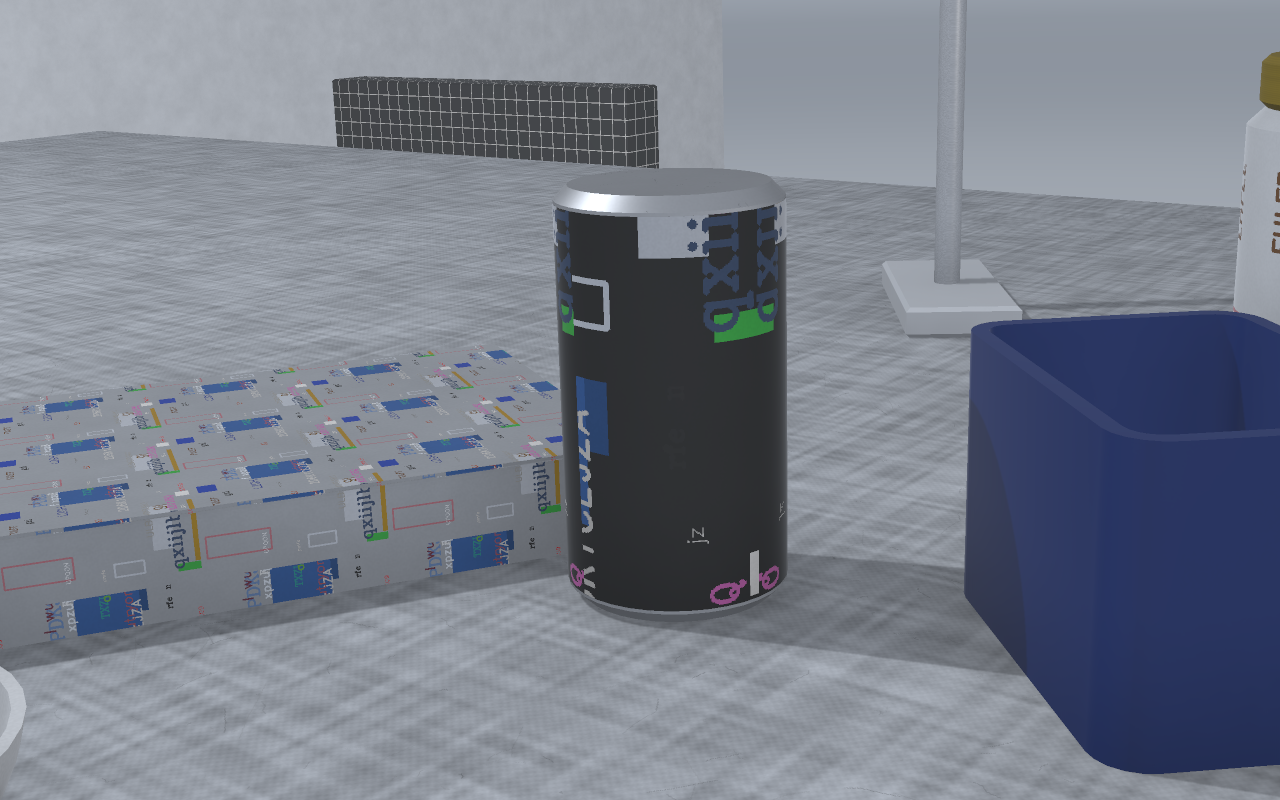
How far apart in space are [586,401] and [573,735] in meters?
0.10

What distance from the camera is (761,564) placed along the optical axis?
0.46 metres

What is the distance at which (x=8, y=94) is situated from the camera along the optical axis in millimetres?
3593

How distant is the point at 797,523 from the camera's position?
0.53 meters

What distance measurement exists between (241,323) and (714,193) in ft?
1.62

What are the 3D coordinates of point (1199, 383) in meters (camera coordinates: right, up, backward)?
(0.163, 0.005, -0.464)

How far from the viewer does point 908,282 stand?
838 mm

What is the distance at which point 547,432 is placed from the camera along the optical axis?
0.53 meters

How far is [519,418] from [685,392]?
0.405ft

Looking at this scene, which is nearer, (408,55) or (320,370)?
(320,370)

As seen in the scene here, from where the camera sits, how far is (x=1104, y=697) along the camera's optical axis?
365 mm

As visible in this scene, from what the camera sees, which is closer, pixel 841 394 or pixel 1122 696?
pixel 1122 696

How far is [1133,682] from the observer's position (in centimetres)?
35.9

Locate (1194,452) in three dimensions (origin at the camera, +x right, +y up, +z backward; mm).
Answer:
(120, -11, -343)

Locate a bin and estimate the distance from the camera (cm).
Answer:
(1133,528), 35.0 cm

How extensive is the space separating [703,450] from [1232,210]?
80.9 centimetres

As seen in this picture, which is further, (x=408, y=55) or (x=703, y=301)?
(x=408, y=55)

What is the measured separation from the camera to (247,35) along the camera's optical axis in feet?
13.38
